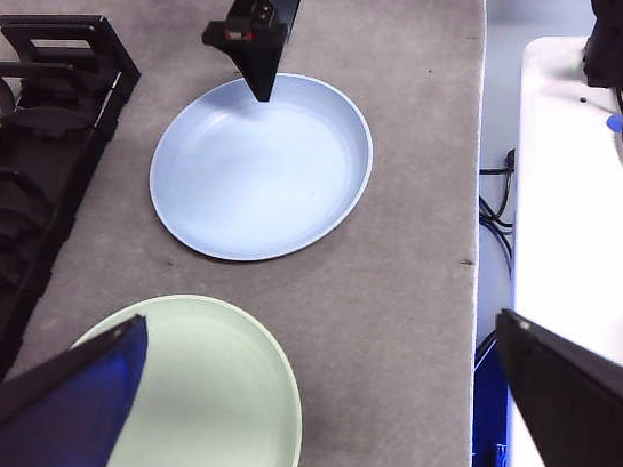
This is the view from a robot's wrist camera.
- How far does the camera sit from the green plate at (199, 405) in meters? Answer in JSON.
- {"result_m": 0.386}
- The spot at (39, 347) vs the spot at (336, 410): is the first one nearer the camera? Answer in JSON.
- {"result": false}
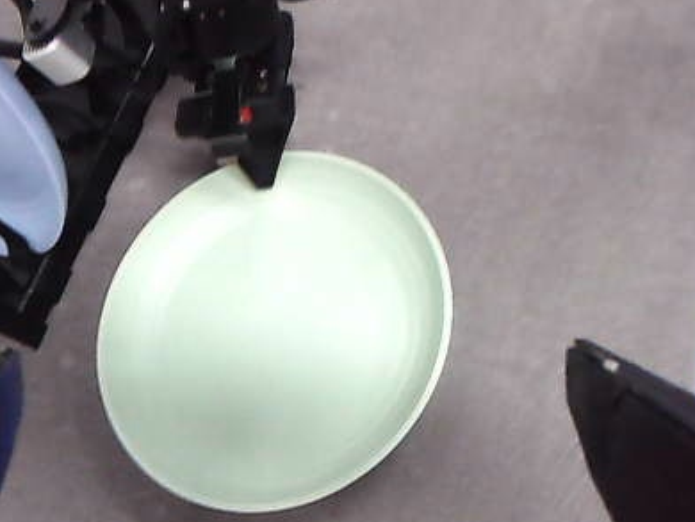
- How far does the camera sit from the green plate at (275, 334) in meters? Answer in JSON.
- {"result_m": 0.453}
